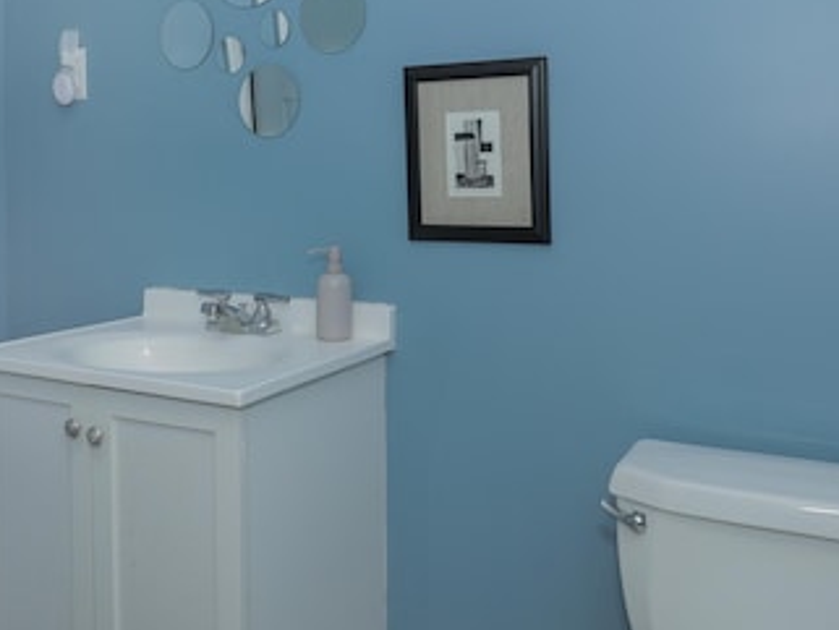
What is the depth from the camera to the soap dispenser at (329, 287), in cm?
163.0
